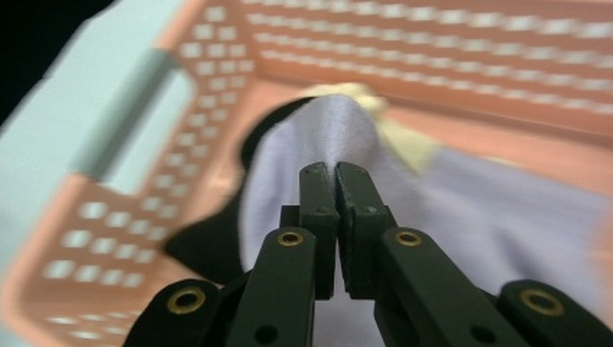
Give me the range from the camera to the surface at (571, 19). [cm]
Roughly 13.7 centimetres
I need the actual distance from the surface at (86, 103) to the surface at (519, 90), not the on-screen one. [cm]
Roughly 35.7 centimetres
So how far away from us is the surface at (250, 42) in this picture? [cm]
Roughly 22.7 centimetres
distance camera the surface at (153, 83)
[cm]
Roughly 17.3 centimetres
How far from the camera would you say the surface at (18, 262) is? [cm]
Roughly 14.2 centimetres
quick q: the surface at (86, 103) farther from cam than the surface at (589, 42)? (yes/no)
Yes
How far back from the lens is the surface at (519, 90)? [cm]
Roughly 17.8 centimetres
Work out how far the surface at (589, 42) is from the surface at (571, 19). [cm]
Roughly 1.6 centimetres
